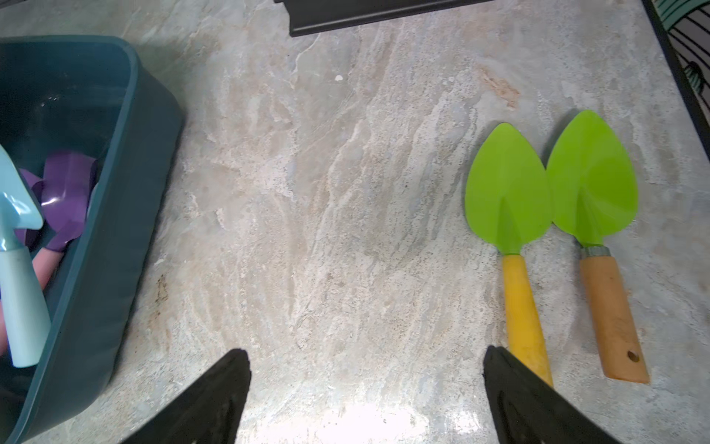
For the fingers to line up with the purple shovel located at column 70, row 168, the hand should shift 30.6 cm to the left.
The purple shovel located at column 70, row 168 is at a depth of 26.1 cm.
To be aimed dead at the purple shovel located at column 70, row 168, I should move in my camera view up.
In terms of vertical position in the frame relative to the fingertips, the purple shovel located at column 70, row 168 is further up.
